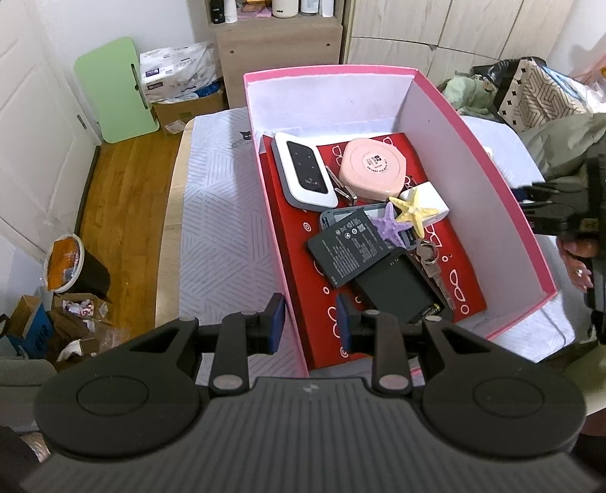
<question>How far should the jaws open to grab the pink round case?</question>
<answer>7.2 cm.</answer>
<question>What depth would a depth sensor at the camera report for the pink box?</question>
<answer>31.4 cm.</answer>
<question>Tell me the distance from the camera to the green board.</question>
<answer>97.6 cm.</answer>
